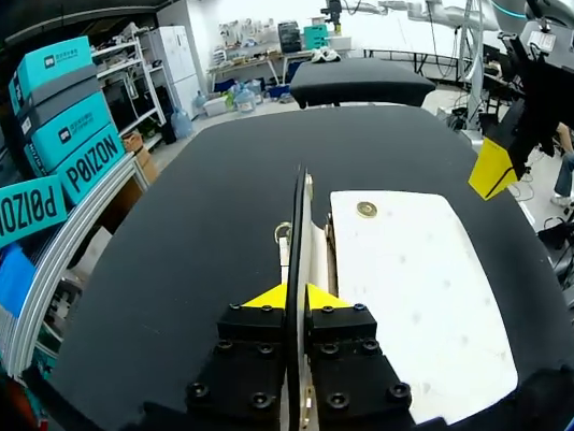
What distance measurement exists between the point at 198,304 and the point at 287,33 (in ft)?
17.007

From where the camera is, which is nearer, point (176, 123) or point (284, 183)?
point (284, 183)

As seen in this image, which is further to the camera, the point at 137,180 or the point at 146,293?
the point at 137,180

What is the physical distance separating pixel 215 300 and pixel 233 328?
0.548 ft

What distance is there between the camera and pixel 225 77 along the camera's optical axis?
4350 mm

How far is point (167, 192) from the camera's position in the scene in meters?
0.421

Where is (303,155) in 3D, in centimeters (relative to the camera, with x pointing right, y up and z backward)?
(3.1, 11.5, -42.3)

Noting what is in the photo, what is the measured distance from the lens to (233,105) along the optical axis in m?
3.959

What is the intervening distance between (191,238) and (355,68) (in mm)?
1442

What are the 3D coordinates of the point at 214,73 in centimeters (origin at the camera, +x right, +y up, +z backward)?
(-168.9, 318.6, -425.2)

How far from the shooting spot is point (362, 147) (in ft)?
1.352

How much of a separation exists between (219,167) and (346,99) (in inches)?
29.73

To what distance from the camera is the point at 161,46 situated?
2808mm

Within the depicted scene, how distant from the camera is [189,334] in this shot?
0.656 feet

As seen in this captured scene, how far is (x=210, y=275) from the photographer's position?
255 millimetres

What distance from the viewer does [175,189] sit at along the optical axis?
0.422 m

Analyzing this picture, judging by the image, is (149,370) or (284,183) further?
(284,183)

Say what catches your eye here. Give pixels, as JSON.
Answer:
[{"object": "small brass stud", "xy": [366, 210]}]
